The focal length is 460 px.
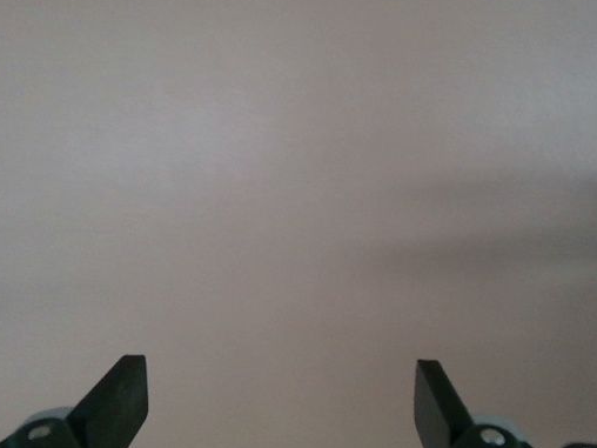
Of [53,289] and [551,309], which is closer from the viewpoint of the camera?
[551,309]

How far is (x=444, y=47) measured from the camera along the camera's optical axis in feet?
1.77

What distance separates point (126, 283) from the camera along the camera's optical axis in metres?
0.60

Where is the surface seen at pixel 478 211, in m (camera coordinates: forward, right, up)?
(0.564, 0.226, 0.016)

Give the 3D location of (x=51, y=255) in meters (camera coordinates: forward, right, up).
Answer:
(0.606, -0.326, -0.042)

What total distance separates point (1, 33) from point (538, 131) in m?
0.68

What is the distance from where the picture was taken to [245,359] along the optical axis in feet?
2.00

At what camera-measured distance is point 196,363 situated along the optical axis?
2.016ft

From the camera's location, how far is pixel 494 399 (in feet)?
1.95

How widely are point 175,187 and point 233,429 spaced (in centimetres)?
33.5

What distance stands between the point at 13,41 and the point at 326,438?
2.140 feet

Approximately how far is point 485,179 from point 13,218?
0.61m

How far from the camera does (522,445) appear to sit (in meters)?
0.10

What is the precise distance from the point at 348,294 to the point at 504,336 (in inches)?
8.27

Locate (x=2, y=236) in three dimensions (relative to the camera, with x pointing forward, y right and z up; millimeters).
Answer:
(606, -389, -17)

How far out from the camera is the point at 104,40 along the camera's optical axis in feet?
1.85

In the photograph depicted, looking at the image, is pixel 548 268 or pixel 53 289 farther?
pixel 53 289

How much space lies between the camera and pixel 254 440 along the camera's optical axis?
2.048ft

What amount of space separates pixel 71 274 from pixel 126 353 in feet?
0.42

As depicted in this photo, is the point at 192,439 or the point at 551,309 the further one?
the point at 192,439

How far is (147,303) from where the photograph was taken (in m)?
0.61
